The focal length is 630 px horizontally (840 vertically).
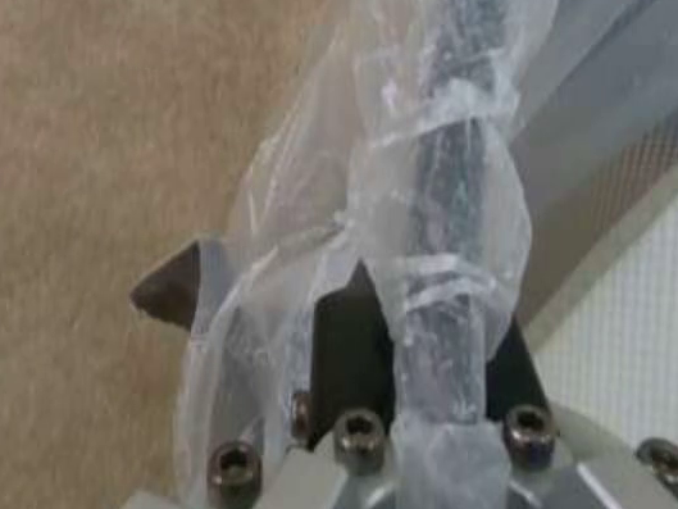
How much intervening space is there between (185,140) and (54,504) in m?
0.20

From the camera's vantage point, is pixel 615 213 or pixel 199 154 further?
pixel 199 154

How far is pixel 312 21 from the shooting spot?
0.51 meters

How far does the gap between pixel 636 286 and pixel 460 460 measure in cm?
12.7

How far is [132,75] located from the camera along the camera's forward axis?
1.508 feet

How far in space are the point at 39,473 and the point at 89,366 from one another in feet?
0.18

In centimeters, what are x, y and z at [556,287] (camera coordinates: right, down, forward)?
(7.5, 0.9, 21.4)

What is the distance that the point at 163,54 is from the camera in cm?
47.1

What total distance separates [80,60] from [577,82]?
0.38 meters

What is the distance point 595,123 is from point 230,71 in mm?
336

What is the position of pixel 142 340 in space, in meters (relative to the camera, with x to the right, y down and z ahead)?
(-0.123, 0.040, 0.391)

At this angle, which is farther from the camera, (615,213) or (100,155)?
(100,155)

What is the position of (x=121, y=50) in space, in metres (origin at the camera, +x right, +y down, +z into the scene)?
(-0.160, -0.112, 0.466)

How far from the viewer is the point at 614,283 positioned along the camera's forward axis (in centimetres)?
20.2

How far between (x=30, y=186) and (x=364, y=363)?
36.7 cm

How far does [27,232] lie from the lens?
403mm

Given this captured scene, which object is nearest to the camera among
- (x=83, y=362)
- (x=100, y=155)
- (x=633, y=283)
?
(x=633, y=283)

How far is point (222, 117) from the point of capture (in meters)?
0.46

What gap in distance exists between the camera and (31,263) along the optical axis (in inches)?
15.59

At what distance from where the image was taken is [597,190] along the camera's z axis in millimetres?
201

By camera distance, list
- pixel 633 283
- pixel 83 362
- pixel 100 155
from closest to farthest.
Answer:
pixel 633 283 < pixel 83 362 < pixel 100 155

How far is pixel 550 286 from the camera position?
0.705 ft
